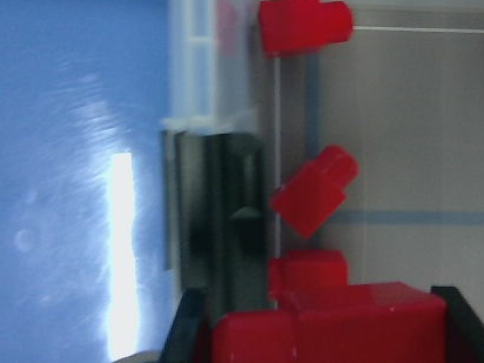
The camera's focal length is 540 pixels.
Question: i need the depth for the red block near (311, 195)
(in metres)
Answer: 0.313

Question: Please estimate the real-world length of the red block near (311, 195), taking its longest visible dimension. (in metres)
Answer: 0.054

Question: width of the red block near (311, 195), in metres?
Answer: 0.030

